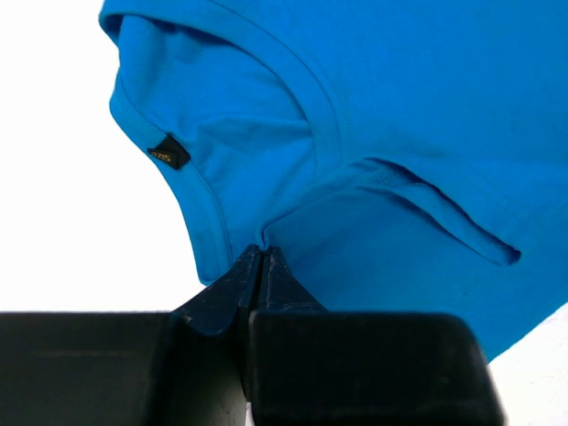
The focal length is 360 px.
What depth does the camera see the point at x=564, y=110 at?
Approximately 18.7 cm.
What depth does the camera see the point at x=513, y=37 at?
Approximately 18.6 cm.
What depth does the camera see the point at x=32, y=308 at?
Approximately 23.6 cm.
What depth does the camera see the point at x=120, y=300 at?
Approximately 23.0 cm.
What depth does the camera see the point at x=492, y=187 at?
Approximately 19.4 cm.
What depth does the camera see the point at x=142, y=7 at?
Approximately 17.4 cm.
